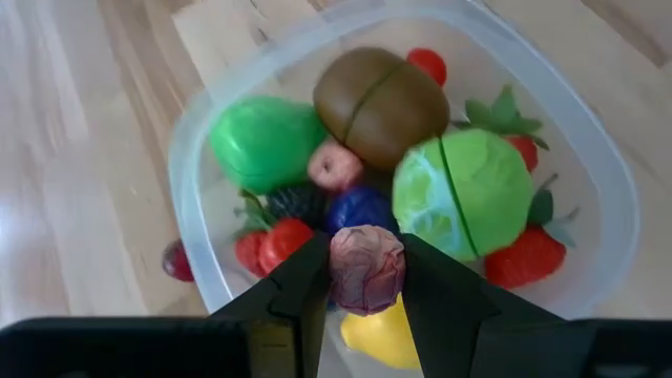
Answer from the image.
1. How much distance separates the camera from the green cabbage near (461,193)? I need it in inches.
I'd say 4.5 inches.
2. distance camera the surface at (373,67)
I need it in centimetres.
About 14.9 centimetres from the camera.
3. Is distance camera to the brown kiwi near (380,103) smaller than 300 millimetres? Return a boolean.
true
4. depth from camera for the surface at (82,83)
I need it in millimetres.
The depth is 245 millimetres.
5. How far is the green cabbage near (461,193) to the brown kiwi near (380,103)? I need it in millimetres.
About 54 millimetres apart.
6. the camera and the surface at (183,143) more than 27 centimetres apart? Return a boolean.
false
